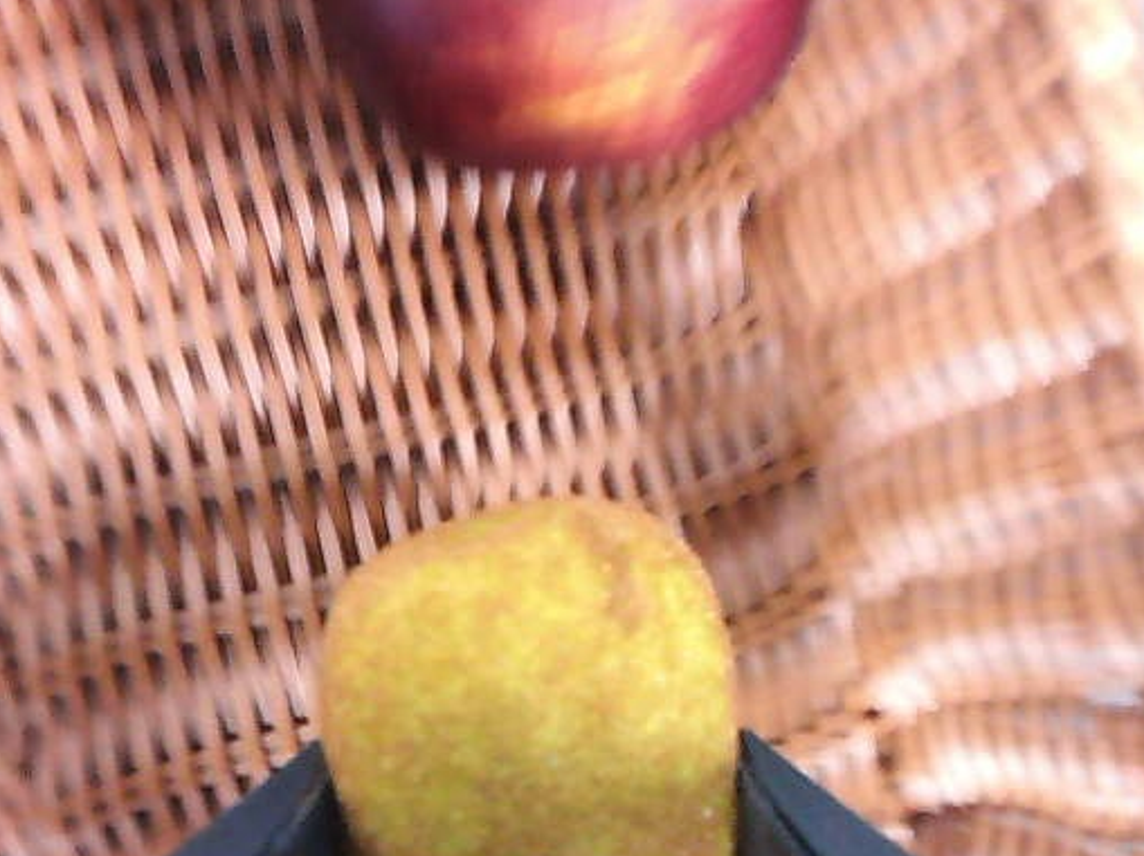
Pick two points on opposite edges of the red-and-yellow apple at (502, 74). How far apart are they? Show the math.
True size: about 5.4 cm
Opposite edges: (353, 74), (778, 74)
Size in pixels = 778 - 353 = 425 px
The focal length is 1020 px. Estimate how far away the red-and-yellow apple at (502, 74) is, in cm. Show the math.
Distance = focal length * true size / size in pixels = 1020 * 5.4 / 425 = 13.0 cm
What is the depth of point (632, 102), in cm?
12.5
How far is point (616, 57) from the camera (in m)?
0.119
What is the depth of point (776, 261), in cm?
16.4
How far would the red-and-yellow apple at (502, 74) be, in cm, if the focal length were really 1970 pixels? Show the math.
Distance = focal length * true size / size in pixels = 1970 * 5.4 / 425 = 25.0 cm
